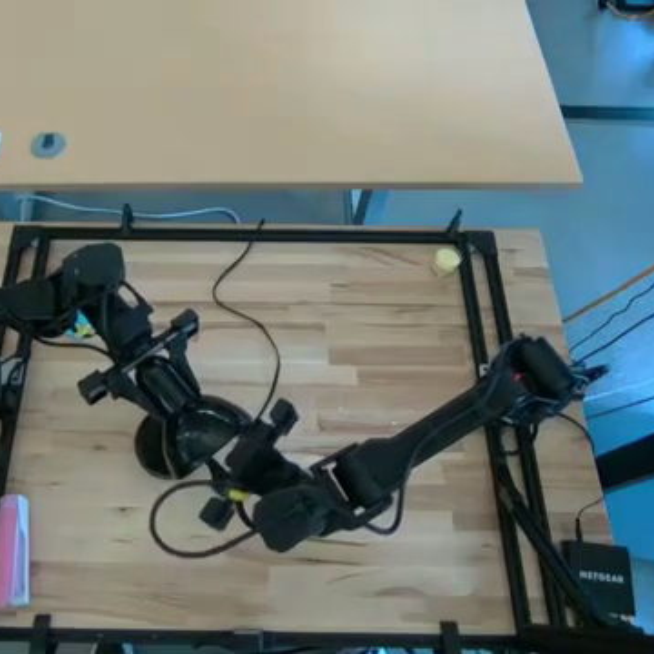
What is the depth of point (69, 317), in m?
0.741
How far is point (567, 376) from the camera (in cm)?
66.7
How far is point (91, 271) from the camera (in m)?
0.710
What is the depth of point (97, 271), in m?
0.709
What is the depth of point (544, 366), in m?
0.674
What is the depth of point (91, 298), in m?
0.732
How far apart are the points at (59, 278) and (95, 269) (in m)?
0.103
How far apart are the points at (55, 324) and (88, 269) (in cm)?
9.6
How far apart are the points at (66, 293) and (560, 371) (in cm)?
61.2
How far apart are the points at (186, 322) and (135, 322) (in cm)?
8.3
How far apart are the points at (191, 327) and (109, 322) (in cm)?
10.8
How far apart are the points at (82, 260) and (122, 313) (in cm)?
9.2
